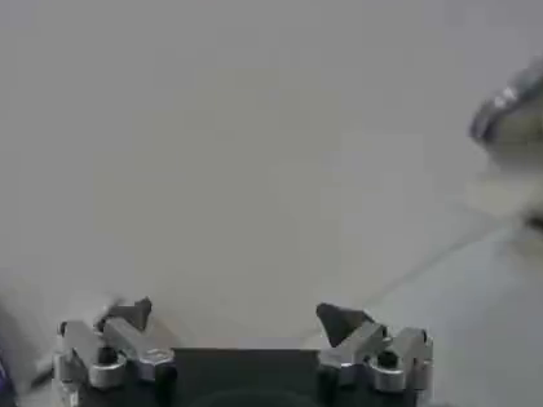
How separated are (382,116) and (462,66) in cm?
13.1

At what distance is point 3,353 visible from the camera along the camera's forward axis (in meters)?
0.759

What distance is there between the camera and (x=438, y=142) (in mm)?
692

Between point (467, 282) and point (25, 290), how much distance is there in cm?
73.7

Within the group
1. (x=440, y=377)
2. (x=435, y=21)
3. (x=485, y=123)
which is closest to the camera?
(x=485, y=123)

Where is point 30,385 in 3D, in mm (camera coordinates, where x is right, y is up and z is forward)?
(-383, -291, 630)

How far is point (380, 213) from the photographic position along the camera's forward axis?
71.4cm

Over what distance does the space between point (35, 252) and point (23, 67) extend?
33.1 centimetres

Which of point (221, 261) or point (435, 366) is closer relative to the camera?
point (435, 366)

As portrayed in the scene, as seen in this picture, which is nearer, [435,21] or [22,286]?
[435,21]

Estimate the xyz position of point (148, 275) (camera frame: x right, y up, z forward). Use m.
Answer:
(-0.221, -0.129, 0.740)

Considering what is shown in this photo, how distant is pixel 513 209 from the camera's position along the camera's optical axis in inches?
11.25

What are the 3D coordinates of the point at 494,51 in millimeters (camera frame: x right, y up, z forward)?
(319, 221, 663)

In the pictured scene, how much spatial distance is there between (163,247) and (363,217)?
341 mm

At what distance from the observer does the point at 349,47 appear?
67.0 centimetres

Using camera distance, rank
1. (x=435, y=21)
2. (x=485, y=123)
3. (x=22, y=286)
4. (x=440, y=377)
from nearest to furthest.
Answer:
1. (x=485, y=123)
2. (x=440, y=377)
3. (x=435, y=21)
4. (x=22, y=286)

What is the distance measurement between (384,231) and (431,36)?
0.992 ft

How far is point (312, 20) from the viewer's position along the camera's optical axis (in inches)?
26.18

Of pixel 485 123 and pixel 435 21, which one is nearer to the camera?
pixel 485 123

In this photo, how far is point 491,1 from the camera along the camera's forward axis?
0.649 meters

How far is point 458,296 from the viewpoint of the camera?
59.1cm

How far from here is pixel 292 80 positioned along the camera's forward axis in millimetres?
681

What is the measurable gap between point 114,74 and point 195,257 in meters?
0.341
